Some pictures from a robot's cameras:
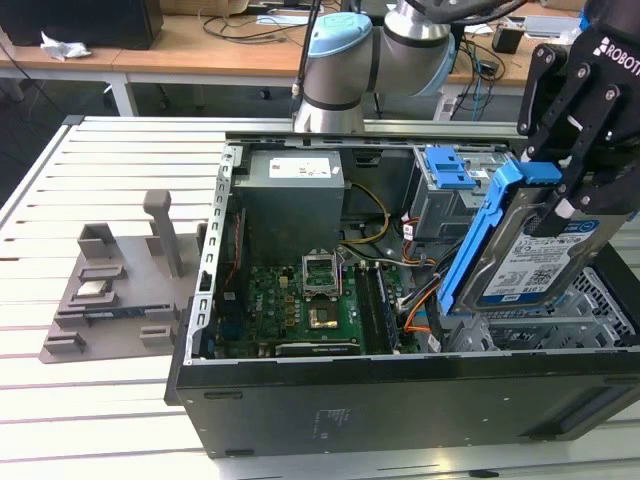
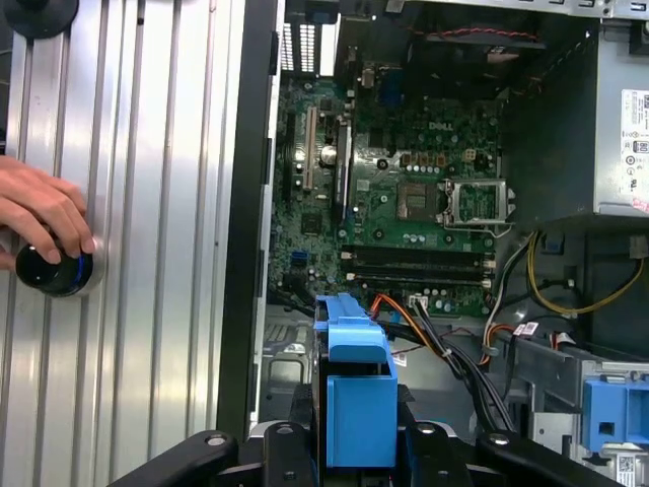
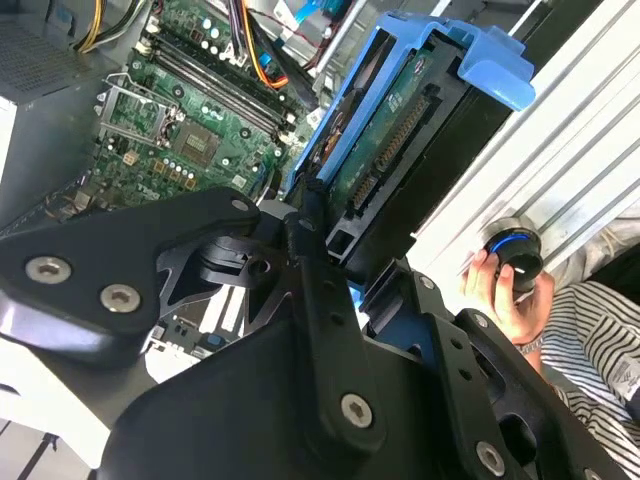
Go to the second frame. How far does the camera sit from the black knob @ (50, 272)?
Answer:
38.4 cm
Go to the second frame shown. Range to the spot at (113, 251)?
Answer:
43.7 cm
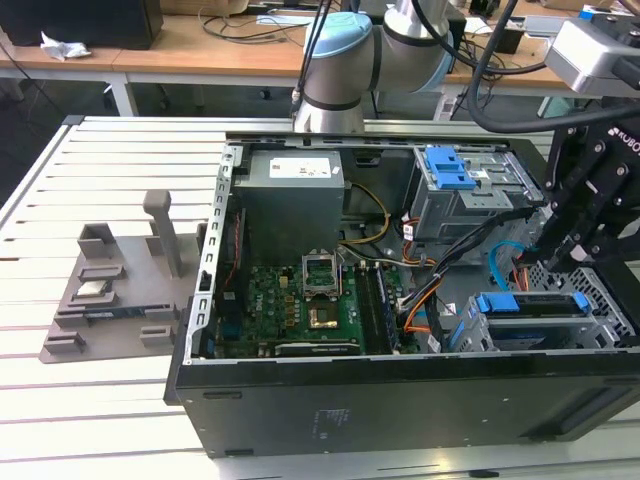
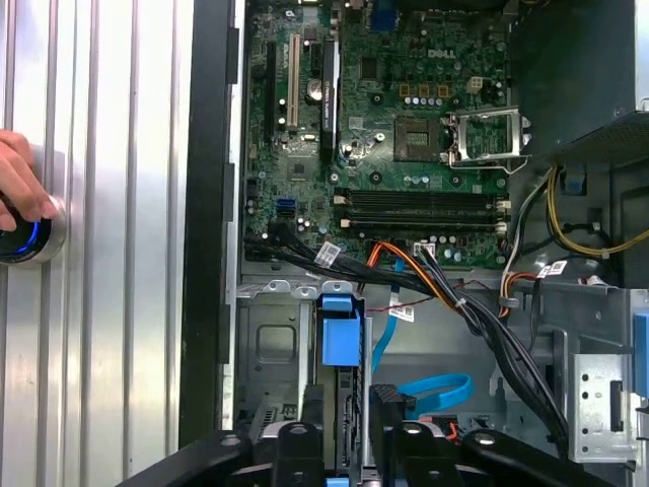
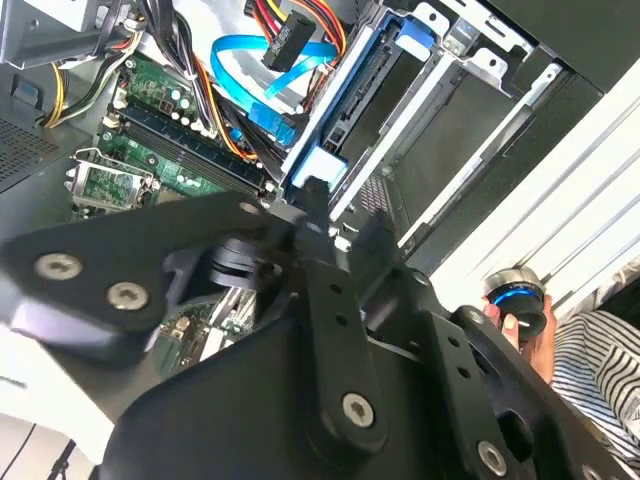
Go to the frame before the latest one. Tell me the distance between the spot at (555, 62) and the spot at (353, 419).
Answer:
31.2 cm
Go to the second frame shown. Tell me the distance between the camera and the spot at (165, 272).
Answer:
43.7 cm
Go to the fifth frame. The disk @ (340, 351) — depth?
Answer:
22.7 cm
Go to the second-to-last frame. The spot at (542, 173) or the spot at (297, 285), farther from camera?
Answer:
the spot at (542, 173)
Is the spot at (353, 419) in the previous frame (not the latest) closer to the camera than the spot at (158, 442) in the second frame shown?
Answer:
yes
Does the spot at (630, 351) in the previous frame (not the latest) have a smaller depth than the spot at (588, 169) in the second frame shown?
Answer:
yes
